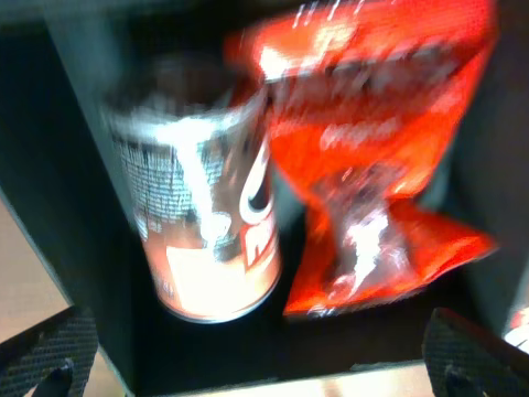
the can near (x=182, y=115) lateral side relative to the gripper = left
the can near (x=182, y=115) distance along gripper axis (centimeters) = 4.1
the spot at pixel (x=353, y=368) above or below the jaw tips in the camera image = below
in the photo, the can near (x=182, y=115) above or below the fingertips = above
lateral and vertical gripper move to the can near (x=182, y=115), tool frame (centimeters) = left: 2.2, then up: 4.6
